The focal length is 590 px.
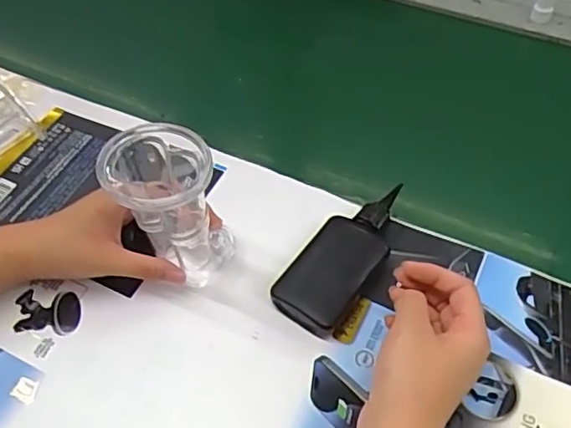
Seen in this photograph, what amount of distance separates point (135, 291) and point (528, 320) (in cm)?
29.7

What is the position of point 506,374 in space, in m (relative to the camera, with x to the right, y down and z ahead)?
(0.154, 0.112, 0.412)

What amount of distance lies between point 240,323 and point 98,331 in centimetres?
10.7

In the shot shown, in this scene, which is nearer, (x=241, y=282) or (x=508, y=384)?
(x=508, y=384)

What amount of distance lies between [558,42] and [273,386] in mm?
484

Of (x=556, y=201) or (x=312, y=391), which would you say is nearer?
(x=312, y=391)

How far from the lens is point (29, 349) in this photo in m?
0.435

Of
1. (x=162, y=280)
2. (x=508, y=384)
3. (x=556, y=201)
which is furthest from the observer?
(x=556, y=201)

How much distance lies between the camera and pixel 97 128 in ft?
1.889

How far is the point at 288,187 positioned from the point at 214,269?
104mm

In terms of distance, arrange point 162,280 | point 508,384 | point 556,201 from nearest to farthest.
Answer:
point 508,384, point 162,280, point 556,201

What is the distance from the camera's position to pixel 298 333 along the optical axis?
1.434 feet

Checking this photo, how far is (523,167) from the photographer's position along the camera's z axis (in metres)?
0.645

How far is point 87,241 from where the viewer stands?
42.6cm

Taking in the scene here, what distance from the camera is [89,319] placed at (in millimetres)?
448

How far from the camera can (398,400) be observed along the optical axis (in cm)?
32.5

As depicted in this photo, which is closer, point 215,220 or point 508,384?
point 508,384

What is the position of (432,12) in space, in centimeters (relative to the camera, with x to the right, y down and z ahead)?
(17.2, -23.6, 69.3)

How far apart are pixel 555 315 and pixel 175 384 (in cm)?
28.1

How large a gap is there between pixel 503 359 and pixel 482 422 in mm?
49

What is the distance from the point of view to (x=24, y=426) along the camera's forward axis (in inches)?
15.86

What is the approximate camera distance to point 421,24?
0.712 m

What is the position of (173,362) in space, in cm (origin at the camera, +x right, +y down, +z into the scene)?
(-8.1, 10.7, 42.7)
